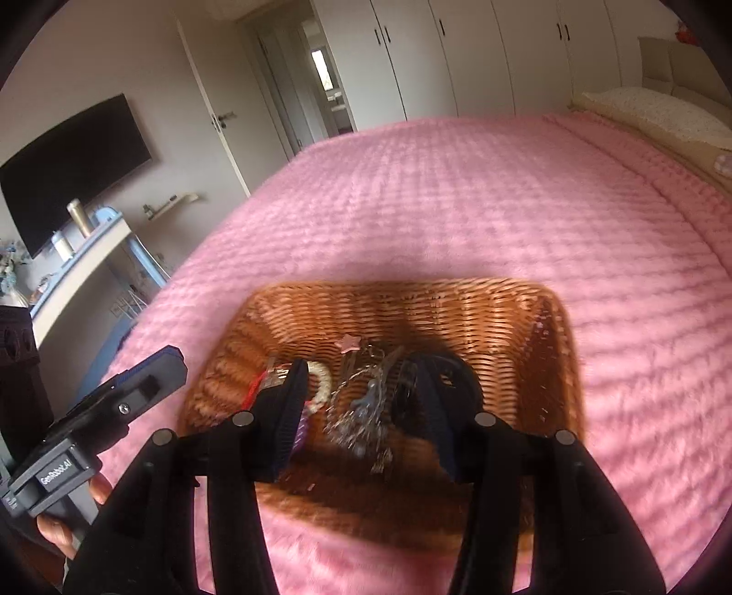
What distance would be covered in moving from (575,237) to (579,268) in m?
0.07

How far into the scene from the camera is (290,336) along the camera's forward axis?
0.958ft

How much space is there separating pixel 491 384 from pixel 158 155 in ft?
6.70

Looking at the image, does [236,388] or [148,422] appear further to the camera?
[148,422]

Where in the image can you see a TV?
[73, 160]

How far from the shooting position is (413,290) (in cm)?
22.9

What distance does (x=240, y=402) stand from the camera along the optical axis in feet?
0.76

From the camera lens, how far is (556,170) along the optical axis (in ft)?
1.47

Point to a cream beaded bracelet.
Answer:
(323,382)

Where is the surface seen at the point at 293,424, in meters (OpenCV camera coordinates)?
(-0.025, 0.044, 0.088)

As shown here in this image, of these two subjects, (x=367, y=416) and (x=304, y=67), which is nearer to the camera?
(x=367, y=416)

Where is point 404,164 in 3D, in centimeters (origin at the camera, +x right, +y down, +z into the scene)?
(9.5, -31.5, 61.6)

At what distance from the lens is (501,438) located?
6.9 centimetres

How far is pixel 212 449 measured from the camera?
6.3 cm

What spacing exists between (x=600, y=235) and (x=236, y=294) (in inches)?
21.36

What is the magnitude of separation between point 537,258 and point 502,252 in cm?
4.5

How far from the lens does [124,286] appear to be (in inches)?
44.76

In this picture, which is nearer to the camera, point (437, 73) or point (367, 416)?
point (367, 416)

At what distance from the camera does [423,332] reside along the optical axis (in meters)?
0.24
